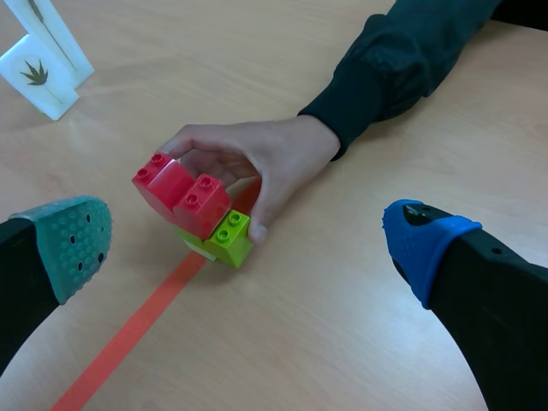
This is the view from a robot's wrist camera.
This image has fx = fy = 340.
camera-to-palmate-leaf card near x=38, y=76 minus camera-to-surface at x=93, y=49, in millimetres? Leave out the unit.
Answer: -129
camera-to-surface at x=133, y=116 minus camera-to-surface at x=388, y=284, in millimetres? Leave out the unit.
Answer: 153
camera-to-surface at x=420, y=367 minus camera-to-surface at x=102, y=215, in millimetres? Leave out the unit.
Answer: 149
